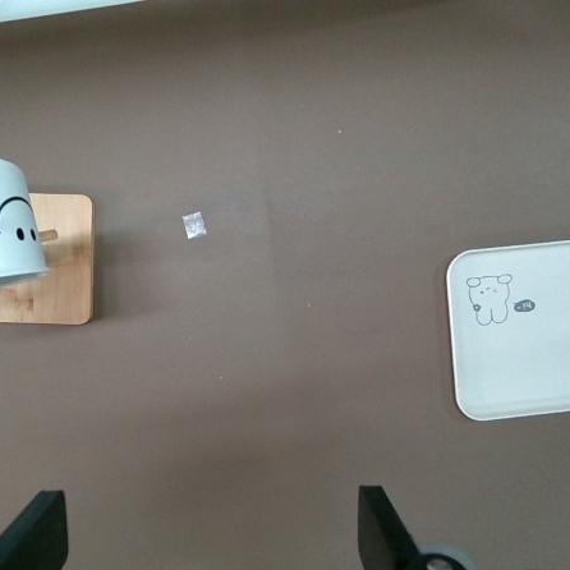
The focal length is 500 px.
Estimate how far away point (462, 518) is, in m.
0.645
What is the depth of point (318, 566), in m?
0.643
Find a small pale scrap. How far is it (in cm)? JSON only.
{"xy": [193, 223], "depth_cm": 62.2}
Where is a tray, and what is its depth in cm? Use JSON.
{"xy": [551, 318], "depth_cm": 63.5}
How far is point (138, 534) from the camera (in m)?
0.636
